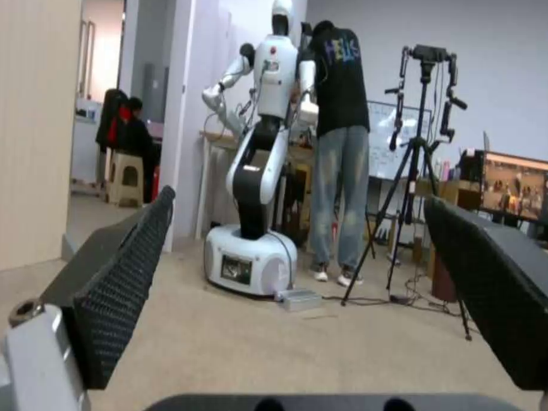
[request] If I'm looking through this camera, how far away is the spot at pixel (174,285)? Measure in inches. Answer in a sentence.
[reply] Looking through the camera, the spot at pixel (174,285) is about 57.4 inches away.
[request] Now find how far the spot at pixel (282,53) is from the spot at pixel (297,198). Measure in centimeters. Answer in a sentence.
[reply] The estimated distance from the spot at pixel (282,53) to the spot at pixel (297,198) is 163.3 centimeters.
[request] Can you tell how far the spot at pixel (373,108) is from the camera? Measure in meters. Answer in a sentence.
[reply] The spot at pixel (373,108) lies at roughly 3.357 meters from the camera.
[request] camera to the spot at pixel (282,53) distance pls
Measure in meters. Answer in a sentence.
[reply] The camera is separated from the spot at pixel (282,53) by 1.725 meters.
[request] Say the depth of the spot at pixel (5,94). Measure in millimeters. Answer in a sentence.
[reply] The distance between the lens and the spot at pixel (5,94) is 1183 millimeters.
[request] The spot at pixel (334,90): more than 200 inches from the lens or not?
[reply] No
